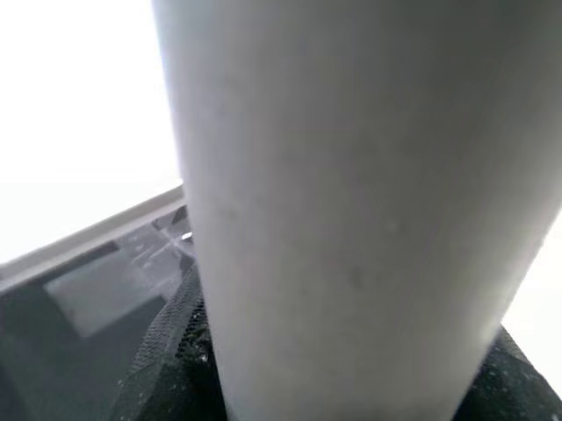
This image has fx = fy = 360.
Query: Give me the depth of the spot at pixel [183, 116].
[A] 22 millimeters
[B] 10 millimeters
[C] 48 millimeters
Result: [C]
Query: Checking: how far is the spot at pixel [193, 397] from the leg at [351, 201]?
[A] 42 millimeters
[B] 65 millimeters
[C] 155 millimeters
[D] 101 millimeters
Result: [A]
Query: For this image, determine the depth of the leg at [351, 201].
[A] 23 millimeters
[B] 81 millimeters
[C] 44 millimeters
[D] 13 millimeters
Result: [C]
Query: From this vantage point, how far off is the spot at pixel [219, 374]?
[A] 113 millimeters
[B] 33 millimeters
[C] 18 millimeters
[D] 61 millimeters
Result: [D]
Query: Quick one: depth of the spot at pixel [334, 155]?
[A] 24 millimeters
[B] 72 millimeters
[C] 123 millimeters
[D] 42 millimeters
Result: [D]
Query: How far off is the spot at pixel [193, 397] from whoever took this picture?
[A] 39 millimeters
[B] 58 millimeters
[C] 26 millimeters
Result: [B]
